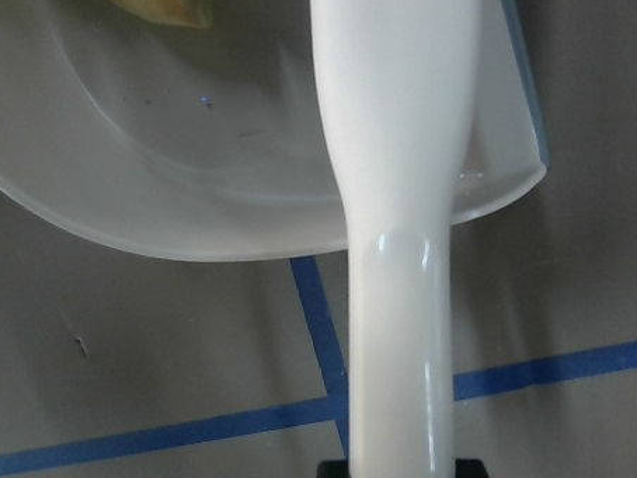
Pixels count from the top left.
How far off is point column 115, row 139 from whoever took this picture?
Approx. 9.6 inches
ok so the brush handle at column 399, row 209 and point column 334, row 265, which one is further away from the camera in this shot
Point column 334, row 265
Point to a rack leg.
Not visible
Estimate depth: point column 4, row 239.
Approx. 10.4 inches
